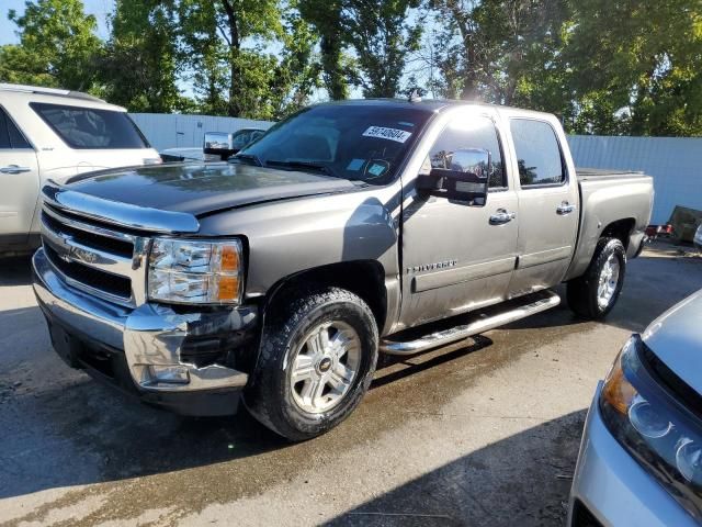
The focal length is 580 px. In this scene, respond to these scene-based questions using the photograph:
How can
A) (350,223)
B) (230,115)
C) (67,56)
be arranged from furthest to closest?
(67,56)
(230,115)
(350,223)

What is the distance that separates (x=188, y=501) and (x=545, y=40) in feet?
58.7

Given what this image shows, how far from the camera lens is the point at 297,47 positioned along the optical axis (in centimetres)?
2841

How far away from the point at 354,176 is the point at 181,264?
1363 millimetres

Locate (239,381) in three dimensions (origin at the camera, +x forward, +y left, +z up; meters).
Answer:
(2.77, 0.53, -0.56)

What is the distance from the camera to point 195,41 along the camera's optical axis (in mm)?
27312

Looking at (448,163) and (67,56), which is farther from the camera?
(67,56)

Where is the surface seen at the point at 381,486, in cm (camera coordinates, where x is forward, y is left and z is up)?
(288, -15, -111)

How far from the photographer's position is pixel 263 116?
2741cm

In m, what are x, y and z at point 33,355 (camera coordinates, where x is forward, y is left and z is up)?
(4.13, 2.26, -0.65)

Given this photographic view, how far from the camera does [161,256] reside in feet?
8.49

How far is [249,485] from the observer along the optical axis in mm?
2824

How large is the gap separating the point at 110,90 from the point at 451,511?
31630mm

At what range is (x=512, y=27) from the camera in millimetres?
18656

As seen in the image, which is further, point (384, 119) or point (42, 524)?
point (384, 119)

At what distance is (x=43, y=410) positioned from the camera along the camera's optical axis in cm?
341

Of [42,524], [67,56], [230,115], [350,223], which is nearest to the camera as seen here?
[42,524]

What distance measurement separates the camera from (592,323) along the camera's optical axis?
19.2 ft

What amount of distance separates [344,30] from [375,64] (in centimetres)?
203

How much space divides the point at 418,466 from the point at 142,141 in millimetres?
5437

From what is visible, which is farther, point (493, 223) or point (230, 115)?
point (230, 115)

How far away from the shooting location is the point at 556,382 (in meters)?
4.31

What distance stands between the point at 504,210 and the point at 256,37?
25.7m
